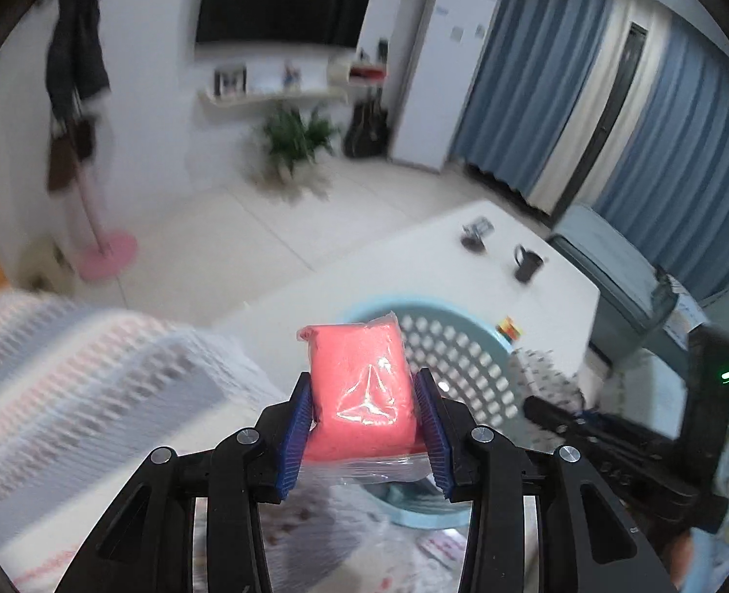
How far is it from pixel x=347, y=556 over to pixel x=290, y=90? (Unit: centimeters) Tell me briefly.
The vector from pixel x=347, y=556 to pixel x=290, y=90 has a length of 196.2 cm.
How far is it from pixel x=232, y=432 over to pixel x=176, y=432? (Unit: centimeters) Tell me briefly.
The vector from pixel x=232, y=432 to pixel x=176, y=432 has a length of 3.7 cm.
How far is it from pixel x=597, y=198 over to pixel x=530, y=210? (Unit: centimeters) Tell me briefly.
The vector from pixel x=597, y=198 to pixel x=530, y=210 has a length of 65.1 cm.
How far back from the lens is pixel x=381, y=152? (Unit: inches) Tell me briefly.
Looking through the camera, pixel x=381, y=152 is about 91.4 in away.
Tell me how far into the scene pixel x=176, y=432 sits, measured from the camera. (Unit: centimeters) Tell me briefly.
Pixel x=176, y=432 sits 14.1 cm from the camera.
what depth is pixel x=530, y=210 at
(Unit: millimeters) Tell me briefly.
Pixel x=530, y=210 is at a depth of 2258 mm.
